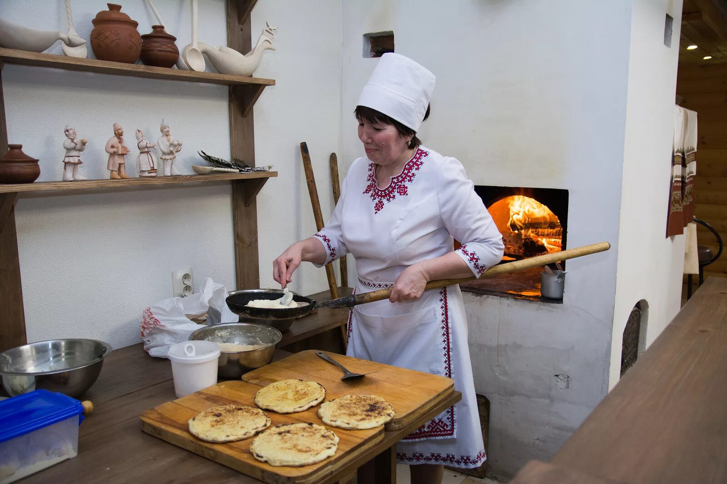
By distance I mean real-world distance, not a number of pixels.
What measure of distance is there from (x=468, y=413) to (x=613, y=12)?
1.83m

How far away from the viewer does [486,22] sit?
279 cm

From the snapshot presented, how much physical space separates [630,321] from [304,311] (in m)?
2.24

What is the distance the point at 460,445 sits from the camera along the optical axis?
1955 millimetres

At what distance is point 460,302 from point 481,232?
12.0 inches

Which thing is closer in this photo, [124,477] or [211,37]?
[124,477]

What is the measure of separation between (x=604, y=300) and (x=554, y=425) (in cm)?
68

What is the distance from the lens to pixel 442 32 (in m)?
2.93

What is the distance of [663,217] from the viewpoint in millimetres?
3365

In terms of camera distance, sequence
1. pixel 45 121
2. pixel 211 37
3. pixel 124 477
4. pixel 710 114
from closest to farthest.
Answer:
pixel 124 477, pixel 45 121, pixel 211 37, pixel 710 114

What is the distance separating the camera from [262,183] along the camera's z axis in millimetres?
2629

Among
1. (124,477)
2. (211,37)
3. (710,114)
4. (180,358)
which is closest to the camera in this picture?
(124,477)

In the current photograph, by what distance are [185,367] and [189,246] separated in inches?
38.8

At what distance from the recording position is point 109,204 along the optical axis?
220 centimetres

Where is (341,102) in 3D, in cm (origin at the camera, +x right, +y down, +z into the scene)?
(-13, -81, 332)

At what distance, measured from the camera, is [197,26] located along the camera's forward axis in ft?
7.54

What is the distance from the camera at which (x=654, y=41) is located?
281 cm

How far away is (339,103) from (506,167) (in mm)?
1080

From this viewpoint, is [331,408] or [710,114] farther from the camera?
[710,114]

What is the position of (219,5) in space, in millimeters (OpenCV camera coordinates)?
(-644, -1058, 2541)

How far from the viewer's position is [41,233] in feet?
6.58

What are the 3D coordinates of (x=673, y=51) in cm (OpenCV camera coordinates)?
(173, -107, 318)

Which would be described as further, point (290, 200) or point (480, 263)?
point (290, 200)
